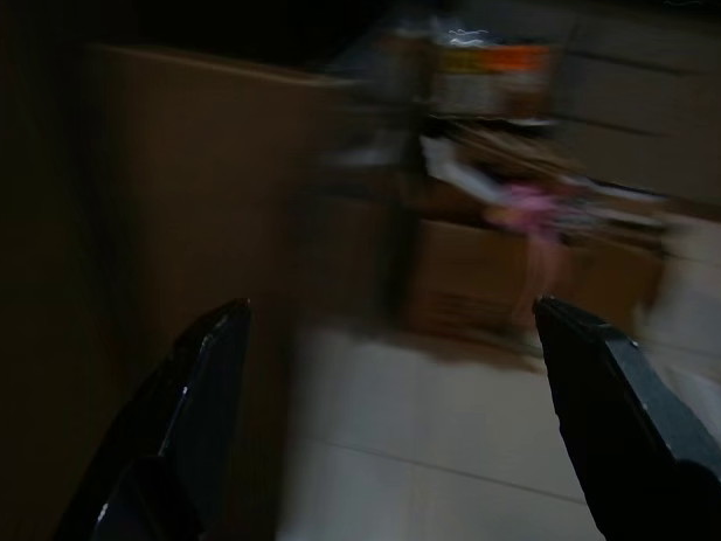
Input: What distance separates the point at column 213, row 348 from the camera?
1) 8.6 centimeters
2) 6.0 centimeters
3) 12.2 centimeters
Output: 1) 8.6 centimeters
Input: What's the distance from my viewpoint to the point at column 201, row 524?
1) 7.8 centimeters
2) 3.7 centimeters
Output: 1) 7.8 centimeters
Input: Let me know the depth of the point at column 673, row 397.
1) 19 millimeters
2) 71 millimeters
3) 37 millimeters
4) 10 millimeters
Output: 2) 71 millimeters
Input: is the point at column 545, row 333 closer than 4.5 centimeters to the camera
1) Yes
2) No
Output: 2) No
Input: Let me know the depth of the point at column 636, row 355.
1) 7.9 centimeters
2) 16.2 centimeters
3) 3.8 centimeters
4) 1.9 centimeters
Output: 1) 7.9 centimeters
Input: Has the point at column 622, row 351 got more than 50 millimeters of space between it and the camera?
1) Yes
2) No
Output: 1) Yes
